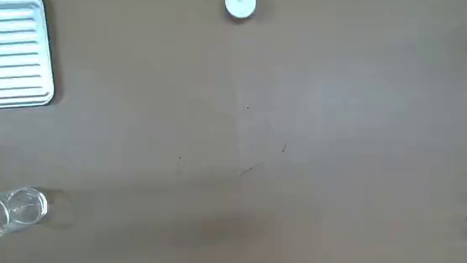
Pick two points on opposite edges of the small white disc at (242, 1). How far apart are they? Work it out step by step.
Actual size ≈ 5.0 cm
Edge pixels: (225, 1), (255, 1)
Apparent size = 255 − 225 = 30 px
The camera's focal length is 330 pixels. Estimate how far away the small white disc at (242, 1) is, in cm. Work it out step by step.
Depth = focal length × actual size / apparent size = 330 × 5.0 / 30 = 55.0 cm
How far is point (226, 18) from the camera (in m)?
0.576
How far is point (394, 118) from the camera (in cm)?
59.0
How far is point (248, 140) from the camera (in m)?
0.596
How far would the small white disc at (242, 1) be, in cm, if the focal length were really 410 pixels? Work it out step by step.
Depth = focal length × actual size / apparent size = 410 × 5.0 / 30 = 68.3 cm
